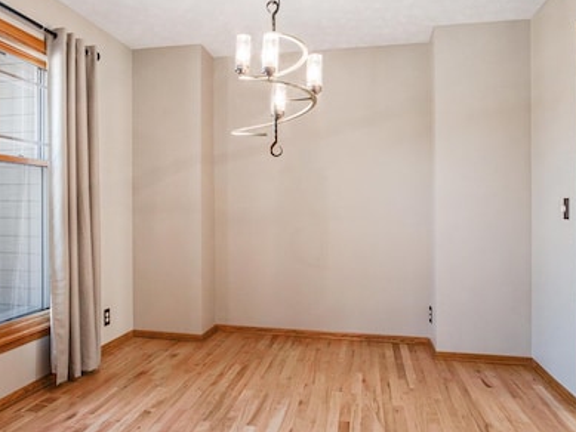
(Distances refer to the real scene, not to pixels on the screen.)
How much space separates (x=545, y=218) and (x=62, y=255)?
3539 mm

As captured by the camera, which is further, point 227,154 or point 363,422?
point 227,154

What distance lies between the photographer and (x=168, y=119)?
4638mm

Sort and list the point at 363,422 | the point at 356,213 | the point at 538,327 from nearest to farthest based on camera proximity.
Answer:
the point at 363,422, the point at 538,327, the point at 356,213

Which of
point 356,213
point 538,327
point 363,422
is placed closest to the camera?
point 363,422

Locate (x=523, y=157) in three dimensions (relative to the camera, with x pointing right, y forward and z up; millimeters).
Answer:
(1896, 4204, 481)

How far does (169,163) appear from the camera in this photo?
4634 millimetres

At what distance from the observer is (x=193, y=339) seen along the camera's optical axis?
4635 mm

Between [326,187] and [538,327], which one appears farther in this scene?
[326,187]

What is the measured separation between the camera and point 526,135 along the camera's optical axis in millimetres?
4196

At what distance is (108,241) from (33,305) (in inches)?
37.5

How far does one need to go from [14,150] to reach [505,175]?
3.81 m

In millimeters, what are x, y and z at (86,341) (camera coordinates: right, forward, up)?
(-1515, 3559, -939)

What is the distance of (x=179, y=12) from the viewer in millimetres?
3757

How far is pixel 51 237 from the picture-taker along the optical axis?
3315 mm

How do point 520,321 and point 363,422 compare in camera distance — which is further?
point 520,321

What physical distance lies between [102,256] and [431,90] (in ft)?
10.9

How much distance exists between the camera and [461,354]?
432 centimetres

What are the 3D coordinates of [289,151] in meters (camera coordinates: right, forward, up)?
(0.00, 4.88, 0.64)

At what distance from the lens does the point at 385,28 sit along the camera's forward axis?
4285 mm

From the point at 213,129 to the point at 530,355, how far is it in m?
3.47

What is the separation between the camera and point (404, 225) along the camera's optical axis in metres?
4.76

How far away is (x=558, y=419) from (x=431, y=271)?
171cm
